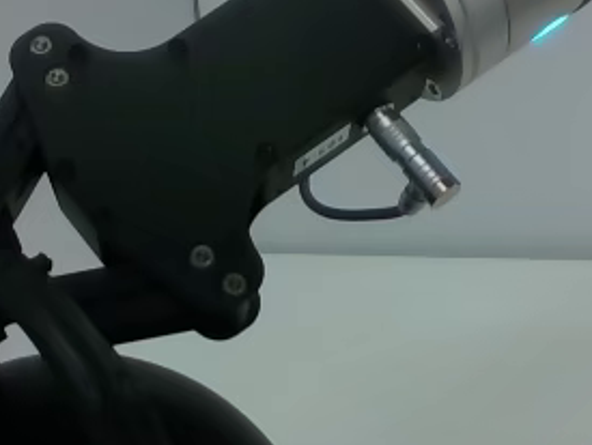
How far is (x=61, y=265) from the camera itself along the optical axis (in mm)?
716

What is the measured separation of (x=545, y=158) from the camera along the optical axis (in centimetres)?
82.2

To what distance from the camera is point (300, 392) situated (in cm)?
67.8

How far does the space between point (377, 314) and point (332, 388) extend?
0.333ft

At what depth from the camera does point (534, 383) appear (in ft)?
2.179

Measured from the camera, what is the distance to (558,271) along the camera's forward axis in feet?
2.650

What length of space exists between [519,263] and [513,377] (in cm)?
16.5

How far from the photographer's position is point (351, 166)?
0.859 m

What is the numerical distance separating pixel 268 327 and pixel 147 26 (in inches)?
7.71

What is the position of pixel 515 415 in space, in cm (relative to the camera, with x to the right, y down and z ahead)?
(10.4, 9.2, 63.2)

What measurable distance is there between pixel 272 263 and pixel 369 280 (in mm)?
78

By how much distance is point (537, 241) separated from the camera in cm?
84.2

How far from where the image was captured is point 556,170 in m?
0.822

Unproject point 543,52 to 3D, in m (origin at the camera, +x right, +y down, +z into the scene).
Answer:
(0.144, -0.099, 0.800)
